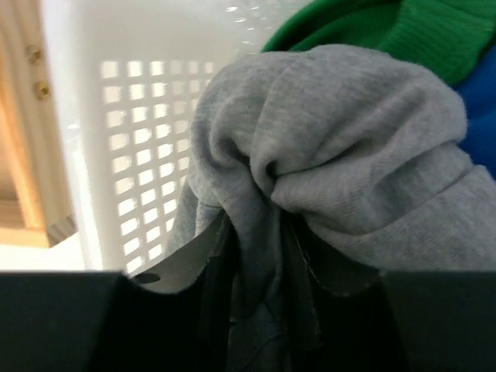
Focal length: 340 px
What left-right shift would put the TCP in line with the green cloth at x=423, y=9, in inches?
2.2 inches to the right

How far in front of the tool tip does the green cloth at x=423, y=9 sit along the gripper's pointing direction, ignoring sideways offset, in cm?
3.3 centimeters

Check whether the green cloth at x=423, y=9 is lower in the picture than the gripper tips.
no

